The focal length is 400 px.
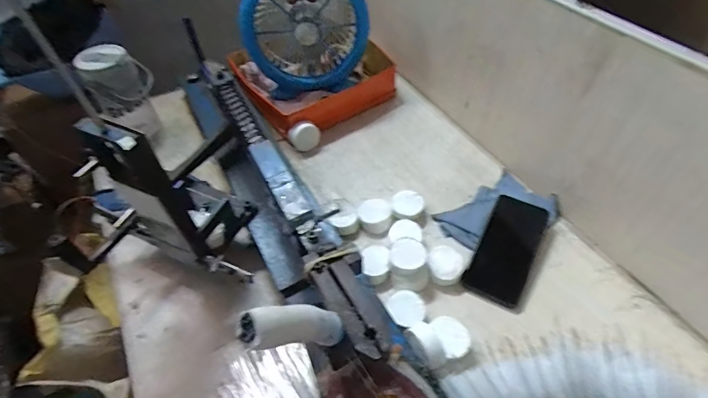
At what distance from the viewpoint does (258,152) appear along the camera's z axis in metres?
0.48

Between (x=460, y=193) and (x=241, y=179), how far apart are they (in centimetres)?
34.3

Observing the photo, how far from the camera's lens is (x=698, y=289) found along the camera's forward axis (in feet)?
1.51

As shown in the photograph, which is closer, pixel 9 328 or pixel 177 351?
pixel 177 351

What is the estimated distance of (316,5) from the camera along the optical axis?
27.76 inches

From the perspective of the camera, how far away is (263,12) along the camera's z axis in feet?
2.40

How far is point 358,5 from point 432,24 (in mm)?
139

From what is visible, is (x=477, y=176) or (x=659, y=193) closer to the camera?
(x=659, y=193)

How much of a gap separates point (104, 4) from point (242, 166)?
547mm

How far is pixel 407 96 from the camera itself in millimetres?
788

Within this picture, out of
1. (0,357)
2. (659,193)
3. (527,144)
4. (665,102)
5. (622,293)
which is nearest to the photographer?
(665,102)

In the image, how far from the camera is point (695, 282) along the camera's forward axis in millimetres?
462

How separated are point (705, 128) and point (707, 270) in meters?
0.16

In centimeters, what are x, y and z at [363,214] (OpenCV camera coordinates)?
(1.4, 2.3, 59.3)

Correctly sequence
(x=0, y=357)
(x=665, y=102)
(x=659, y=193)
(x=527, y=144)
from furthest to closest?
(x=0, y=357) → (x=527, y=144) → (x=659, y=193) → (x=665, y=102)

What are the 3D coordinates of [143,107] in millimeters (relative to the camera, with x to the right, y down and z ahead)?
(-364, -159, 689)

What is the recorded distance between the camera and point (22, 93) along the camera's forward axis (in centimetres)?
86.5

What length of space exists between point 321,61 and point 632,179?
0.61m

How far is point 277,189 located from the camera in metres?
0.44

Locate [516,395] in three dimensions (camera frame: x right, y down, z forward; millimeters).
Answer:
(161, 194, 394)

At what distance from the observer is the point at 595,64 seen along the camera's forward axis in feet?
1.55

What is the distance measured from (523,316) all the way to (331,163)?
1.226 feet

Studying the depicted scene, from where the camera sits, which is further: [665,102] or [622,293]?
[622,293]
